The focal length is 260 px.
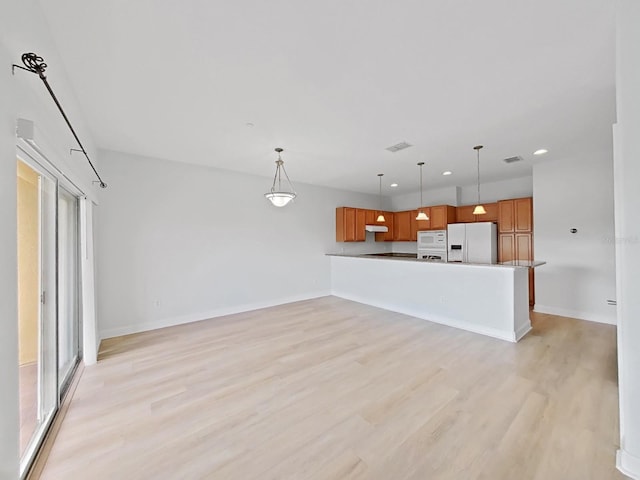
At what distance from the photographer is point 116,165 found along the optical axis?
12.9ft

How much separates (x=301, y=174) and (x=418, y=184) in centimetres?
300

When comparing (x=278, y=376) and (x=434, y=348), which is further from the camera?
(x=434, y=348)

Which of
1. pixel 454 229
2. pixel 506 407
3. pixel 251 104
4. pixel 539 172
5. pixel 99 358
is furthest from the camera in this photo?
pixel 454 229

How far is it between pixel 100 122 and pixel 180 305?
114 inches

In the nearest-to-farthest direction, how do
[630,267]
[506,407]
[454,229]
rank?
[630,267]
[506,407]
[454,229]

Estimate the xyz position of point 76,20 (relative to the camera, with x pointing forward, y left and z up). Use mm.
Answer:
(1606, 1504, 1355)

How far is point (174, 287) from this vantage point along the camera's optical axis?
4.41 m

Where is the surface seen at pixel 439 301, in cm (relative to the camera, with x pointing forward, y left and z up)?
(440, -202, -104)

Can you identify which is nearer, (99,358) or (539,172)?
(99,358)

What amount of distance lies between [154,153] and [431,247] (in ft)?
20.2

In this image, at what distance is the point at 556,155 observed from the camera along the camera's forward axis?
424 centimetres

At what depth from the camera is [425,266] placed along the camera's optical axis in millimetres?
4625

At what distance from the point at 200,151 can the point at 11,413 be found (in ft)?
11.6

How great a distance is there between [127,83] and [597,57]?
3760 millimetres

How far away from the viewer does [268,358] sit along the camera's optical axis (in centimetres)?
313

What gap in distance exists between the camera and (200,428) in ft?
6.48

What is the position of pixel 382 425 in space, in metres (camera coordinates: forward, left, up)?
(1.98, -0.48, -1.41)

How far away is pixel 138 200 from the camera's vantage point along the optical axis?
4105mm

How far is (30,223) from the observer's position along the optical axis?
6.23ft

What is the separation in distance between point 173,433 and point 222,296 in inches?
122

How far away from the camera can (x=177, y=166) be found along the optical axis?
175 inches

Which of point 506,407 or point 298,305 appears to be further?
point 298,305
